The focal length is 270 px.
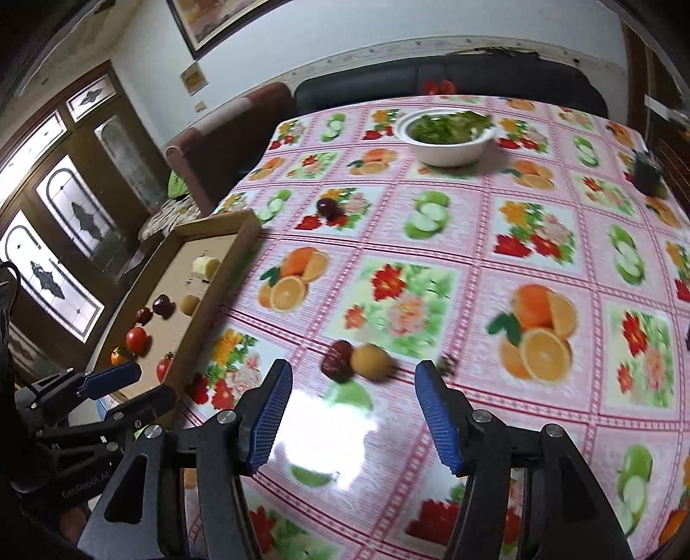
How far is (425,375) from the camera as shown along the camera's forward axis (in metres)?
0.106

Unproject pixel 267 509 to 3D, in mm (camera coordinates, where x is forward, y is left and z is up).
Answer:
(143, 63, -159)

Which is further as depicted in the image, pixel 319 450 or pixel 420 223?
pixel 420 223

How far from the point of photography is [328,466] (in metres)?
0.159

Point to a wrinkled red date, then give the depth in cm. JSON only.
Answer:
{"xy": [337, 361], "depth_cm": 19.3}

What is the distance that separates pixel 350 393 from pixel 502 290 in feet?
0.497

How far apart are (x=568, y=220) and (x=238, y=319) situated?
38.7cm

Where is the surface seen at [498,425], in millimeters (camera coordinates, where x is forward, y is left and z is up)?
(69, -47, -42)

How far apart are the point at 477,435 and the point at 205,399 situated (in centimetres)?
24.2

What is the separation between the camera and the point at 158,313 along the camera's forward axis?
29.4 cm

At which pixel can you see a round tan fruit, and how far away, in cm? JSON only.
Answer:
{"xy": [371, 361], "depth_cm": 18.0}

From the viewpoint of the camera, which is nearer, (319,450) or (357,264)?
(319,450)

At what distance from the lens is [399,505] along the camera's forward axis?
0.425ft

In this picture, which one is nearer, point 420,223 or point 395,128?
point 420,223

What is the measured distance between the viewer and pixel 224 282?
0.289 m

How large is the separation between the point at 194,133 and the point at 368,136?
3.777 feet

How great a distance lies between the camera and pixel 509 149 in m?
0.319

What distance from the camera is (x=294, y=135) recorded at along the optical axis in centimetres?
51.1

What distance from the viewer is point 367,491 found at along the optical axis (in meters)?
0.141
